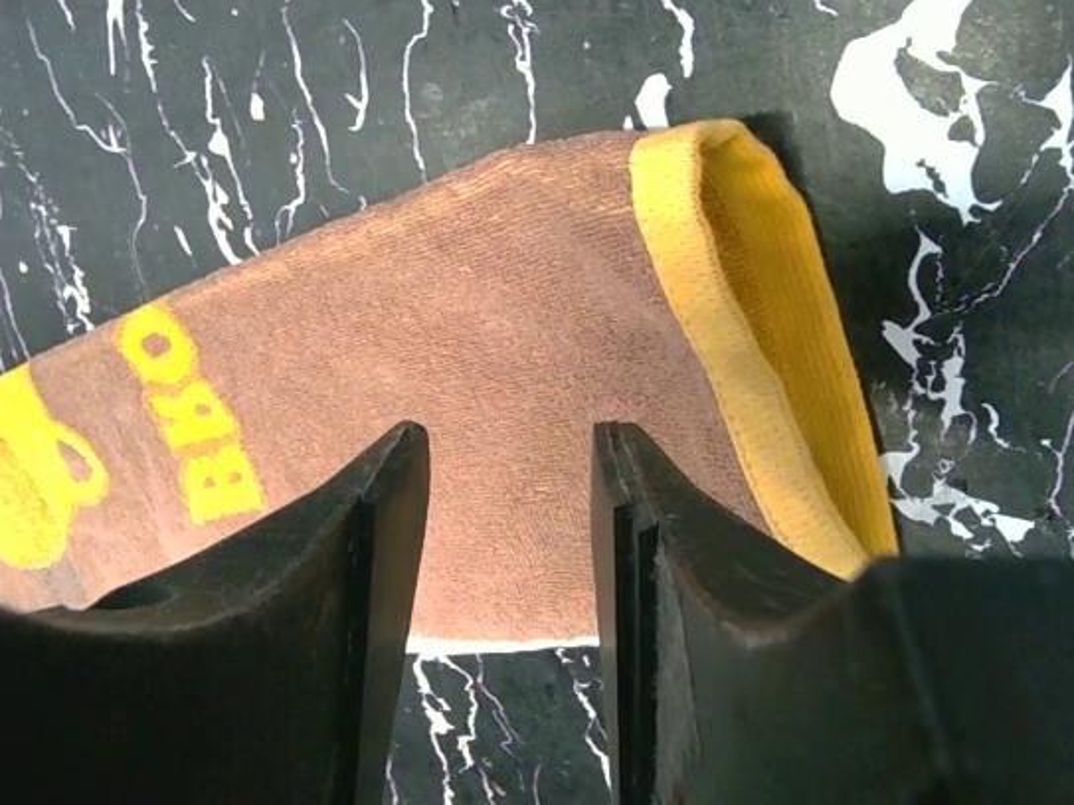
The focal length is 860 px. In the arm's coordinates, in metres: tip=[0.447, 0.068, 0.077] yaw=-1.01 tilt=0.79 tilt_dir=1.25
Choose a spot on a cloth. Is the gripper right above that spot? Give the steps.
Cloth: at (586, 289)
Where the gripper would land: (640, 357)
Offset right in the image ~ -0.013 m
Offset up in the image ~ 0.014 m
Image right, in the arm's axes = (cos(yaw), sin(yaw)) = (cos(-1.01), sin(-1.01)) = (0.532, -0.847)
Image up, in the arm's axes = (-sin(yaw), cos(yaw)) = (0.847, 0.532)
Move = offset right * image right + offset up * image up = -0.013 * (0.532, -0.847) + 0.014 * (0.847, 0.532) = (0.005, 0.018) m
New position = tip + move = (0.447, 0.068) + (0.005, 0.018) = (0.452, 0.086) m
Length of the move = sqrt(0.005**2 + 0.018**2) = 0.019 m
Lined up (within 0.02 m)? 0.019 < 0.02, so yes
